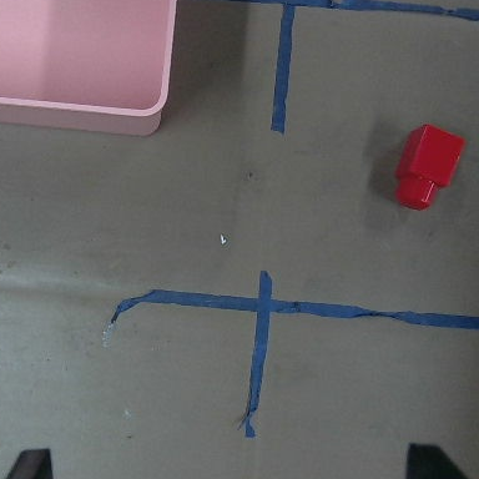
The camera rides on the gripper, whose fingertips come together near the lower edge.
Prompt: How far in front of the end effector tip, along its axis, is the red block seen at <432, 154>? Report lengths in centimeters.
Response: 26.7 cm

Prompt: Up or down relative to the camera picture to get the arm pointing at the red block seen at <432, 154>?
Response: Up

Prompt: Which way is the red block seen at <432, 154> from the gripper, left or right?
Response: Right

